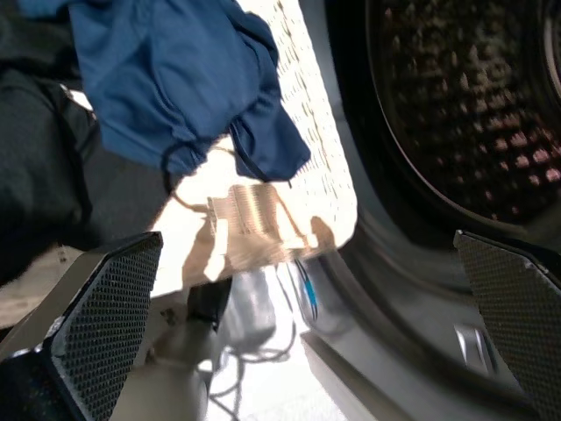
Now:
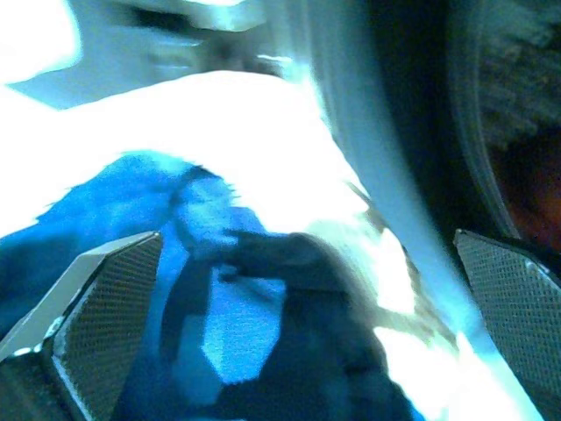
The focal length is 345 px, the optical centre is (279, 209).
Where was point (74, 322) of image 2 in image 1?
on the gripper
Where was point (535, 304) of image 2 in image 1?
on the gripper
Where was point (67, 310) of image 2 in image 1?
on the gripper
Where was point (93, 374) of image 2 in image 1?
on the gripper
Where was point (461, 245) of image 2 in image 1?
on the gripper
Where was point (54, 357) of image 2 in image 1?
on the gripper
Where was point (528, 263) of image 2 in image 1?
on the gripper
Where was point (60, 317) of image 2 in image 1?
on the gripper
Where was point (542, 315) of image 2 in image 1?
on the gripper
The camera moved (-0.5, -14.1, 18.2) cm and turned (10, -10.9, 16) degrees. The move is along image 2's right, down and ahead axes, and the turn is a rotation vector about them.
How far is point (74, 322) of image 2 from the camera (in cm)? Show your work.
Match in image 1: it moves with the camera, so can't triangulate
Estimated depth ≈ 6.5 cm
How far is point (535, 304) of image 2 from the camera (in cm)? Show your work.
Match in image 1: it moves with the camera, so can't triangulate
Estimated depth ≈ 7.2 cm
